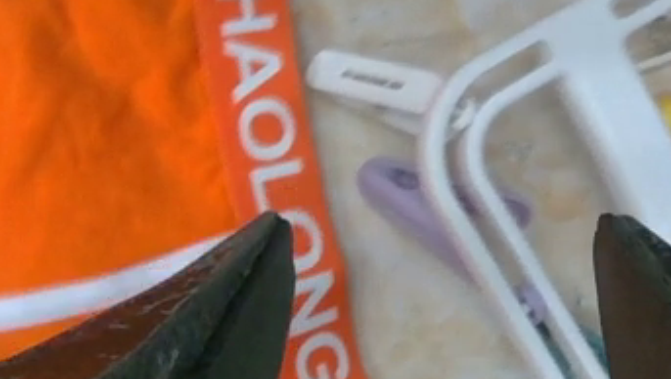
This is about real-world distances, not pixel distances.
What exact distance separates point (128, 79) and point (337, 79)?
0.218ft

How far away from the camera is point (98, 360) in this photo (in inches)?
3.56

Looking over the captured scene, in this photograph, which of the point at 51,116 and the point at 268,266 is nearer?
the point at 268,266

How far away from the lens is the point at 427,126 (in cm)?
24.8

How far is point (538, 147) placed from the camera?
30.4 cm

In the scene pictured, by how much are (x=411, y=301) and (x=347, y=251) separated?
0.03 meters

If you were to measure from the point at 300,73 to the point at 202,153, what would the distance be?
1.69 inches

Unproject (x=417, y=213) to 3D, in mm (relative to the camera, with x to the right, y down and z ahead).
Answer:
(29, 8, 291)

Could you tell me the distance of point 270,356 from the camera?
0.14 meters

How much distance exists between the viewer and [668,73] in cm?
31.0

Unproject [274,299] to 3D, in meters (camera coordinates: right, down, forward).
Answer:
(-0.009, 0.017, 0.141)

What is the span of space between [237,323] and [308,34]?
0.19 metres

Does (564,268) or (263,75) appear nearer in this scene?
(263,75)

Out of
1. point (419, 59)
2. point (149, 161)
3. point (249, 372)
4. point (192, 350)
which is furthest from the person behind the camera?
point (419, 59)

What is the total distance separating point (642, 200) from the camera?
0.843 feet

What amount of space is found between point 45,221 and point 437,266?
0.13m

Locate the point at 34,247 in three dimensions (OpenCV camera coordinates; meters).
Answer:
(-0.088, 0.016, 0.270)

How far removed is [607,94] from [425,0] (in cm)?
8.0

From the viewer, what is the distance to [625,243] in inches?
4.89

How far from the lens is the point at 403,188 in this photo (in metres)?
0.29

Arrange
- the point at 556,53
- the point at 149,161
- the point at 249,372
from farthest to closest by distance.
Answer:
1. the point at 149,161
2. the point at 556,53
3. the point at 249,372

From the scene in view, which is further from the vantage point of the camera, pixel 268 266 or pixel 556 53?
pixel 556 53

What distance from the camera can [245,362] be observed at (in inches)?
4.80
